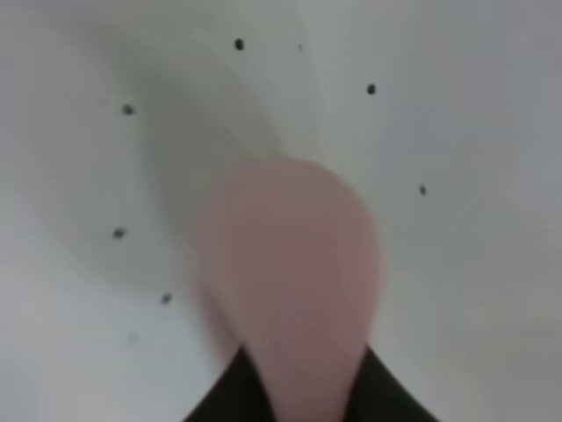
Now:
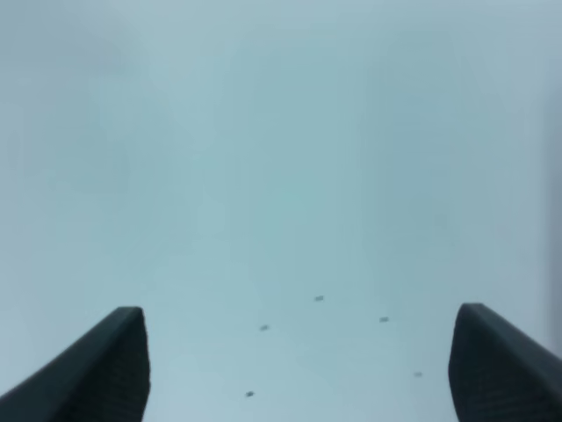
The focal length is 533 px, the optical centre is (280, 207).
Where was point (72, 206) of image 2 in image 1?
out of view
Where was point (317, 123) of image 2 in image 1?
out of view
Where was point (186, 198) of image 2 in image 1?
out of view
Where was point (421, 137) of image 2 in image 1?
out of view
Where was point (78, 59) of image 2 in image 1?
out of view
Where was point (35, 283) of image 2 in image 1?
out of view
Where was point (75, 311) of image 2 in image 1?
out of view
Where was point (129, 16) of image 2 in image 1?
out of view
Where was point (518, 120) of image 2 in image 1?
out of view
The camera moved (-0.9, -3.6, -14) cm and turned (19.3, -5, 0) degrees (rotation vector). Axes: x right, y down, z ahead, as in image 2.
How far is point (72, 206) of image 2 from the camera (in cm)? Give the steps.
Same point in image 1: out of view, so can't triangulate
Depth ≈ 26.6 cm
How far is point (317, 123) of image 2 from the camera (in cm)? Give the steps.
Same point in image 1: out of view, so can't triangulate
Depth ≈ 26.2 cm
